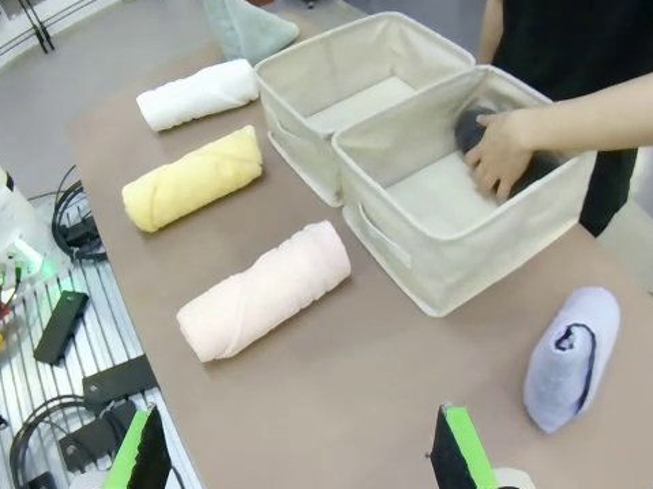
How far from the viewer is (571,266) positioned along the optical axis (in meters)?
0.60

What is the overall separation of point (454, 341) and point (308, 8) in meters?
2.87

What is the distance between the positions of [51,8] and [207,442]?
4.27 metres

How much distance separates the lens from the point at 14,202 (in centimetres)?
83.5

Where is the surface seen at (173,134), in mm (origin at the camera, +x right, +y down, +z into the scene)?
(-282, -210, 883)

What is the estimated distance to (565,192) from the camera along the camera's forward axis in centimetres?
55.3

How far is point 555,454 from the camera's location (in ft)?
1.54

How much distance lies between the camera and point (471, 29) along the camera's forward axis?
2.62 m

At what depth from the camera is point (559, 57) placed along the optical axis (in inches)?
26.91

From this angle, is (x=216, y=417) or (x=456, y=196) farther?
(x=456, y=196)

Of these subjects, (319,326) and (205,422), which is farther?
(319,326)

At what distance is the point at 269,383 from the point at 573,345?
35.0cm

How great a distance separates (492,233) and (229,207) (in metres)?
0.40

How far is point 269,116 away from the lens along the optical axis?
0.76 m

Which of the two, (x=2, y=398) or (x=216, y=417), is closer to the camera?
(x=216, y=417)

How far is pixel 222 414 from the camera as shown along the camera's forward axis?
549 millimetres

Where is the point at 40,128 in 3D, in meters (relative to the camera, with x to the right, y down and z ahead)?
(-1.745, -0.752, 2.650)

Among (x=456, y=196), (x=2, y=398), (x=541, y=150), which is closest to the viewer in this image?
(x=541, y=150)

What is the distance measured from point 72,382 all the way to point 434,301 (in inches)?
24.45

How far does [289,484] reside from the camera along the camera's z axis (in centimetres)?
49.1

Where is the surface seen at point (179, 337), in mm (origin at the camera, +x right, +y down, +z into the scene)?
(-193, 120, 622)

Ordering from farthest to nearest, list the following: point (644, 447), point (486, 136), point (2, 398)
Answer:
1. point (2, 398)
2. point (486, 136)
3. point (644, 447)

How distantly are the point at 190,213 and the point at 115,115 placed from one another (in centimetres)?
40.0
